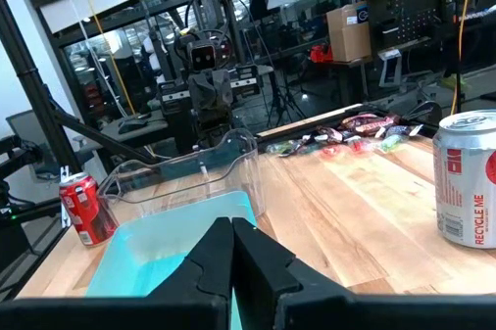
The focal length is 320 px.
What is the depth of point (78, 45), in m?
3.565
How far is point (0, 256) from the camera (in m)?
2.510
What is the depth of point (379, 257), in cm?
34.0
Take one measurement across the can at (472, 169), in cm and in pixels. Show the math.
Physical size ≈ 12.9 cm
Opposite edges: (472, 112), (472, 247)
Size in the image = 247 - 112 = 135 px
